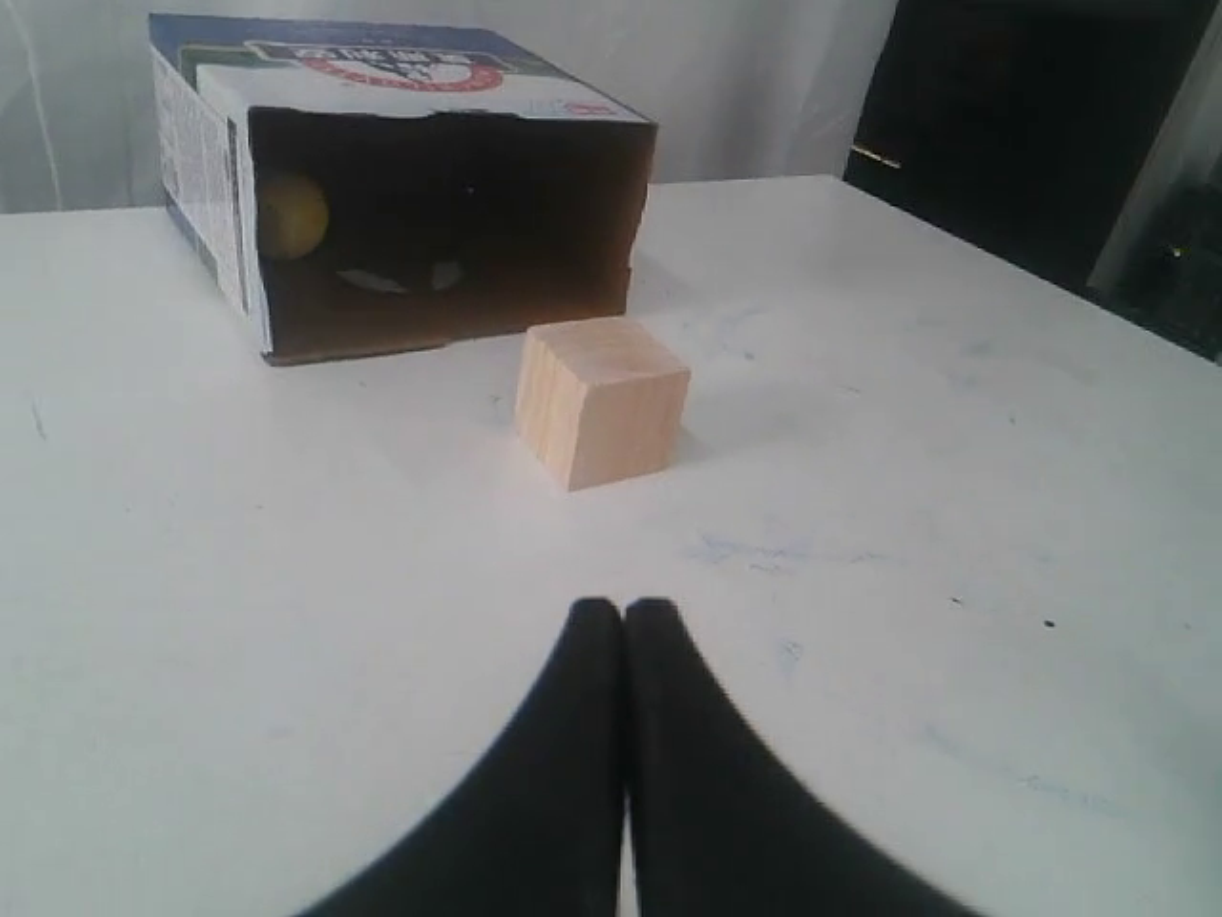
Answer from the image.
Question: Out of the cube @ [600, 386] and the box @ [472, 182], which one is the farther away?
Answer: the box

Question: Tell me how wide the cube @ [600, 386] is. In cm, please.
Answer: 9 cm

